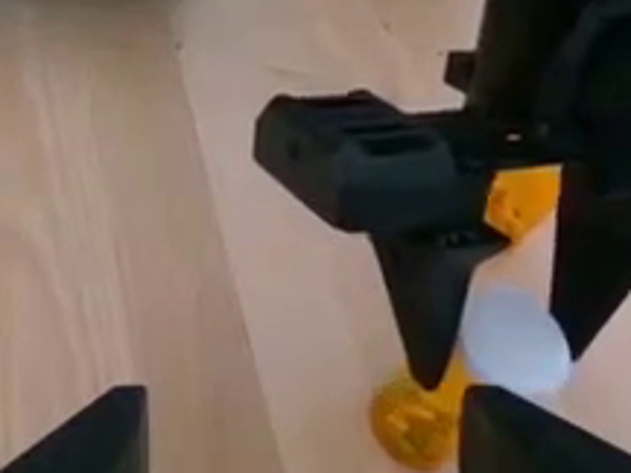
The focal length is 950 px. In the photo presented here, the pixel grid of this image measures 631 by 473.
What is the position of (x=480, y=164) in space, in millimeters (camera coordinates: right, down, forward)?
(44, -19, 265)

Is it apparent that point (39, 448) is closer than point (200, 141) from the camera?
Yes

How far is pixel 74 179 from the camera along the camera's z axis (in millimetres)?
364

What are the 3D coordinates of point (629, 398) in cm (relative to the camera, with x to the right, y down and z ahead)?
(13.6, 7.1, 43.1)

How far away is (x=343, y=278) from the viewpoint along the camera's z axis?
15.61 inches

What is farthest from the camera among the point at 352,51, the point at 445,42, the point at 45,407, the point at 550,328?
the point at 445,42

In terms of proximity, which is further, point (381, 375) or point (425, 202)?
point (381, 375)

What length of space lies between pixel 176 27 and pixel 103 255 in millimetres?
148

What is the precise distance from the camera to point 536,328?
1.073 ft

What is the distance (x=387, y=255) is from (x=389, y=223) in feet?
0.190

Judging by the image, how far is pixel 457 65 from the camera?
0.299 meters

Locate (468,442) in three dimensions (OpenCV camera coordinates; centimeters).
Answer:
(1.7, 2.3, 10.6)

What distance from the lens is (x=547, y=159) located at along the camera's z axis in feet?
0.899

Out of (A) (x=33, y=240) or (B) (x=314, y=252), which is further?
(B) (x=314, y=252)

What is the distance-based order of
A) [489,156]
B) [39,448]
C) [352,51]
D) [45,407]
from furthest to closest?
[352,51] > [45,407] > [489,156] > [39,448]

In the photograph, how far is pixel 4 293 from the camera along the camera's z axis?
0.319m

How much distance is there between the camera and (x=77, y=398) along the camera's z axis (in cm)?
30.8

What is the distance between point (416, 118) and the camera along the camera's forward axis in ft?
0.903

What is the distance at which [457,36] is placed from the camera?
55.6 centimetres

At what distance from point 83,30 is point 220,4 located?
3.31 inches

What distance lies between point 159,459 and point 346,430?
0.075 metres

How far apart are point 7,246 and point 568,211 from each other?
0.646 ft

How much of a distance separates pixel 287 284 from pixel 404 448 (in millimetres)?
79
